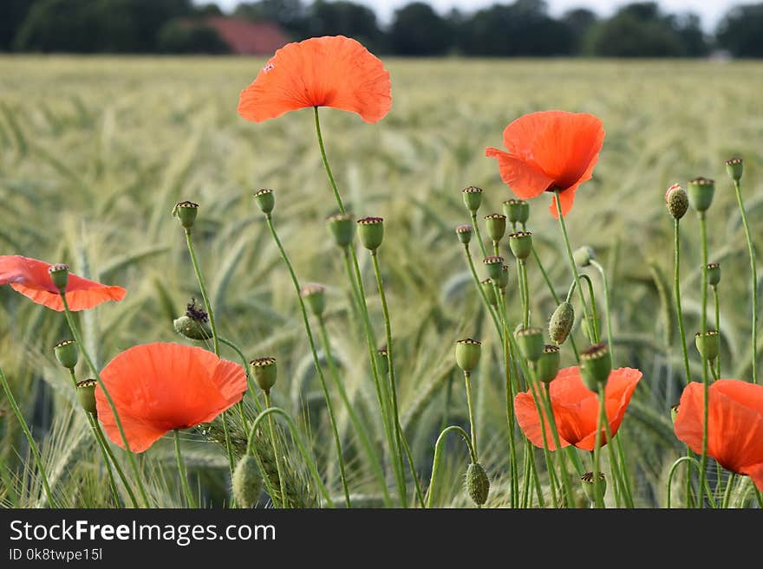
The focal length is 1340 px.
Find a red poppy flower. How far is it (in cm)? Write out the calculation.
Location: (318, 80)
Endpoints: (242, 91), (388, 74)
Apparent size = sqrt((388 - 242)**2 + (91 - 74)**2) = 147 px
True size ~ 6.9 cm
Depth = focal length * true size / apparent size = 1340 * 6.9 / 147 = 62.9 cm
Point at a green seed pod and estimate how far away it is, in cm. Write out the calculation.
Location: (246, 481)
Endpoints: (246, 455), (247, 507)
Apparent size = sqrt((247 - 246)**2 + (507 - 455)**2) = 52 px
True size ~ 2.1 cm
Depth = focal length * true size / apparent size = 1340 * 2.1 / 52 = 54.1 cm
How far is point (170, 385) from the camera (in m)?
0.579
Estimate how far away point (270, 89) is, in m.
0.631
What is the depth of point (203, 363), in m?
0.578
